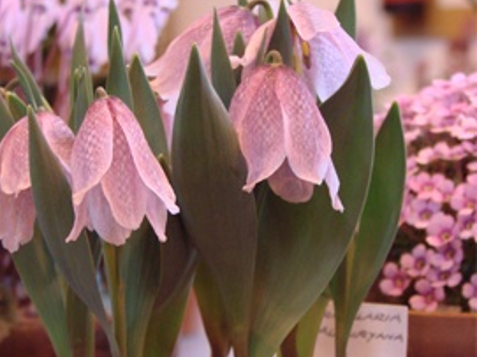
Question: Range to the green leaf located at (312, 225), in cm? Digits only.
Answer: 58.3

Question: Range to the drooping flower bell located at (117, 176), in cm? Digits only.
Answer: 54.4

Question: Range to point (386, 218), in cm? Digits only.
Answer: 62.8

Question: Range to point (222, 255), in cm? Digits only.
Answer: 57.6

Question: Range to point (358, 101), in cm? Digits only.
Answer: 58.0

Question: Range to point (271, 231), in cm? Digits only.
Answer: 58.8

